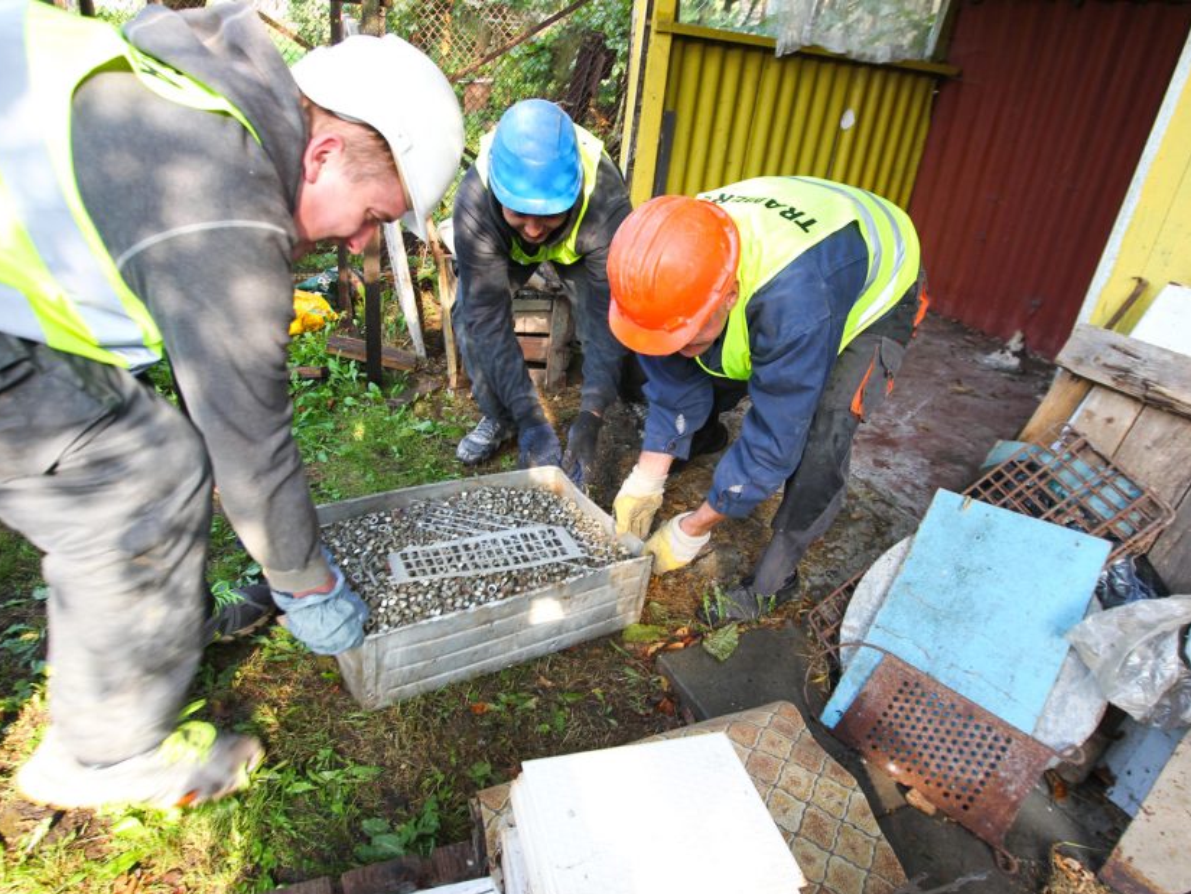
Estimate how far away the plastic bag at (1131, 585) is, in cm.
249.2
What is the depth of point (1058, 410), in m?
2.934
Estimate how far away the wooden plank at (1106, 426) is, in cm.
275.6
